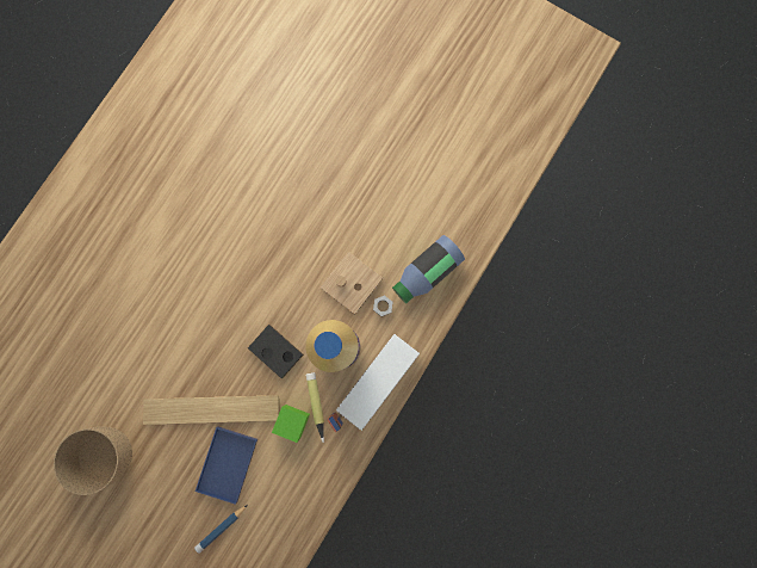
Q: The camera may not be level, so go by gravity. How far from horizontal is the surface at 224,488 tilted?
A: 0°
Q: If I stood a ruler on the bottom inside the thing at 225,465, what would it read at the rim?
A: 8 millimeters
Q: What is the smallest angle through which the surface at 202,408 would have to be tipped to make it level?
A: 0°
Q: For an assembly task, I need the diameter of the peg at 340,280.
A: 14 millimeters
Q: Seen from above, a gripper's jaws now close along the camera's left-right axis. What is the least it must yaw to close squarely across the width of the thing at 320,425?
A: 14°
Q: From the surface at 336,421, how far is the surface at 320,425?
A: 50 millimeters
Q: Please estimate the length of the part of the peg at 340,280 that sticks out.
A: 18 millimeters
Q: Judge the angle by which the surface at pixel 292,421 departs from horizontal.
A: 0°
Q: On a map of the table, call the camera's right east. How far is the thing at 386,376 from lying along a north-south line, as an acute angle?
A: 35°
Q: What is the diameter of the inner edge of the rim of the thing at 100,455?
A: 79 millimeters
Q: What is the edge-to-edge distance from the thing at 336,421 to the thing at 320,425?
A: 10 millimeters
